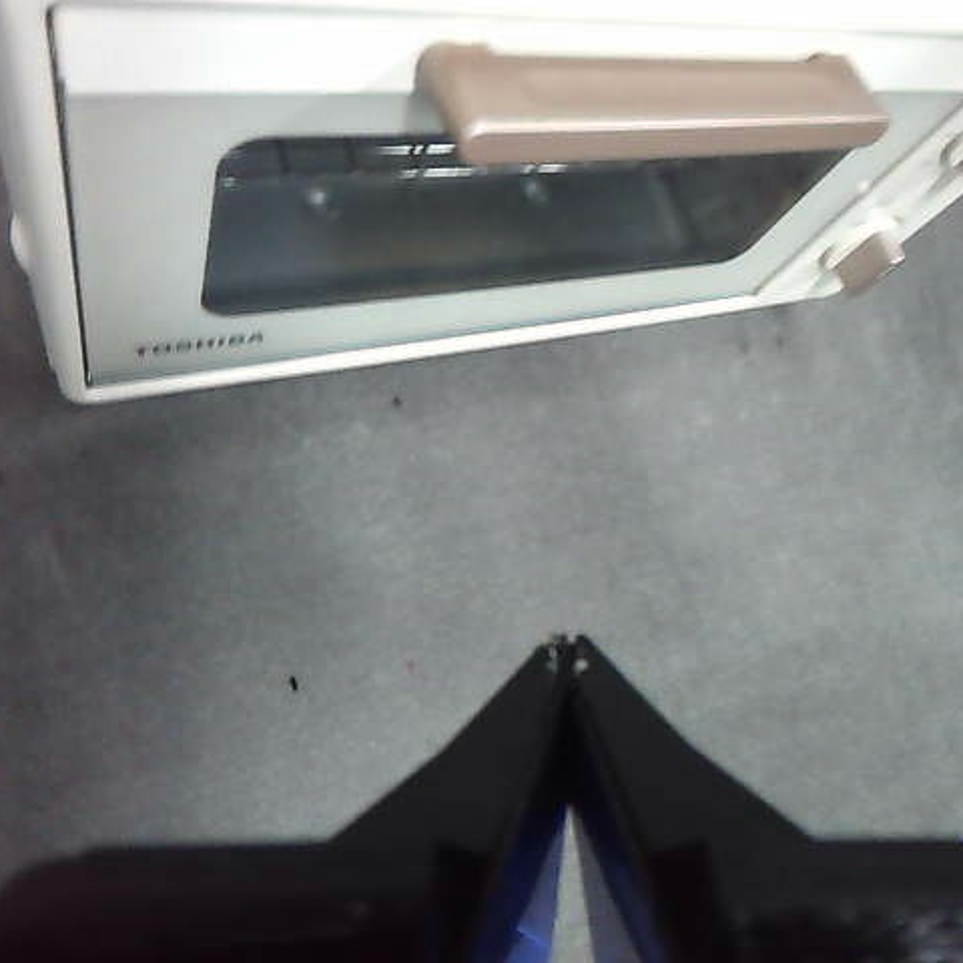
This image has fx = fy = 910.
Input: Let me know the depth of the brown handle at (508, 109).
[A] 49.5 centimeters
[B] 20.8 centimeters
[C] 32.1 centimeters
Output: B
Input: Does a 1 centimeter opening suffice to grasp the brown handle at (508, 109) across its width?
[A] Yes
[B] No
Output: B
